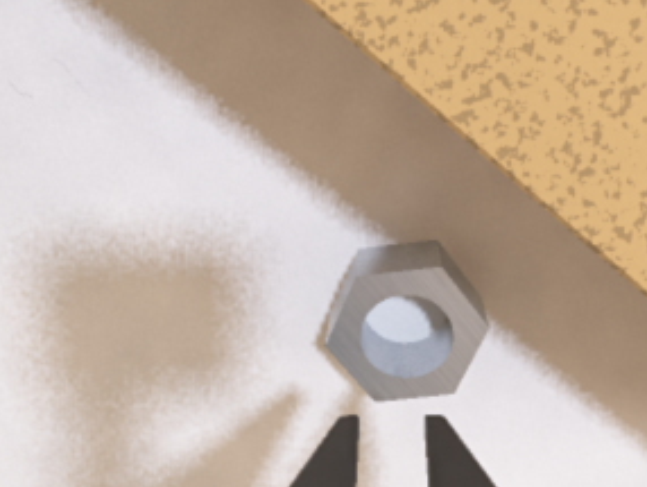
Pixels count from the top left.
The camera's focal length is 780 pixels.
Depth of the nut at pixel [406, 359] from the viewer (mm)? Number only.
184
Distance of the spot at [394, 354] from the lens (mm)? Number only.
185
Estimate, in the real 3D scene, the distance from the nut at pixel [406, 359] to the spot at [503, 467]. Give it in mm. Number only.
47
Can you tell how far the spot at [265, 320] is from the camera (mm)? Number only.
192
